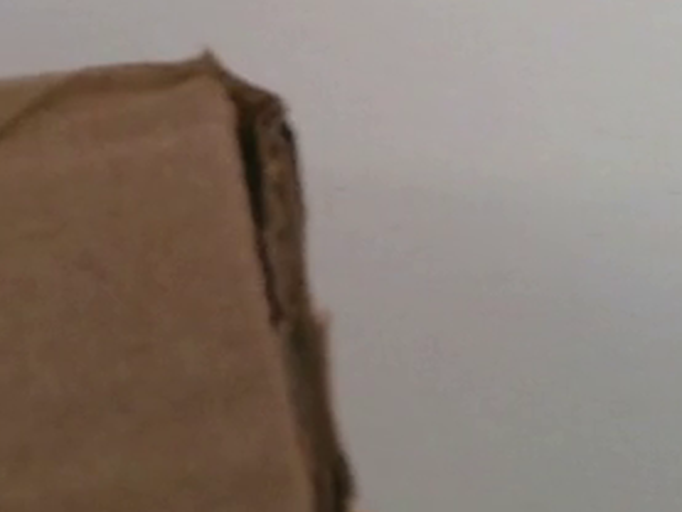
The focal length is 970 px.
how far away is pixel (87, 25) from the camera in this shot
Measure in centimeters.
Answer: roughly 16.0 centimetres
depth of pixel (478, 1)
Measure in centimeters.
Answer: roughly 17.9 centimetres
Along the viewing direction, how far away is pixel (432, 276)? Measure in centimeters.
Answer: roughly 15.8 centimetres
How far back from the lens is pixel (397, 400)? Measure in centimeters.
Answer: roughly 15.0 centimetres
Can you estimate how far pixel (525, 136) is from pixel (478, 1)? Measure in centimeters.
Answer: roughly 2.8 centimetres
I'd like to know the distance between pixel (87, 25) and pixel (412, 161). Measure in centimeters.
Answer: roughly 6.0 centimetres
